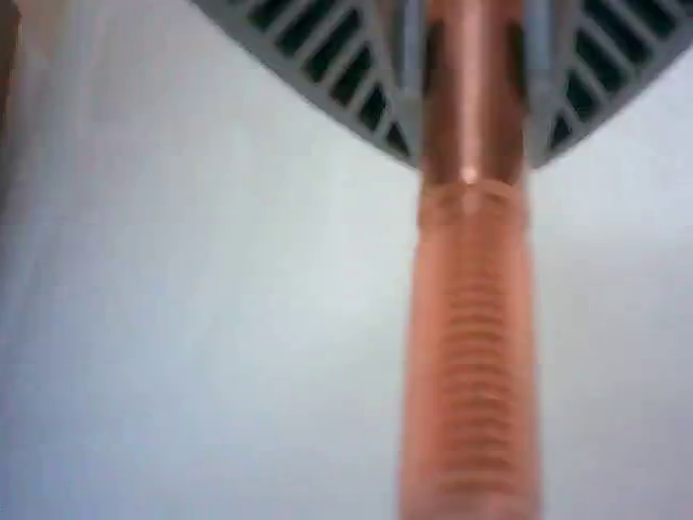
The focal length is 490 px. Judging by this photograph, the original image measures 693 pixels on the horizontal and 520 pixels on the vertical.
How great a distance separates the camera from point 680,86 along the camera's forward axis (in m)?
0.157

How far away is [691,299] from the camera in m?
0.212

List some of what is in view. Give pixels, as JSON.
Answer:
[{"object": "copper bolt", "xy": [471, 359]}]

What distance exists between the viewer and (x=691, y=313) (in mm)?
215

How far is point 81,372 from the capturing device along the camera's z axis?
0.477 feet

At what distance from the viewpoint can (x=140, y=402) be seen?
0.155 metres

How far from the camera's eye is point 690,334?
220mm
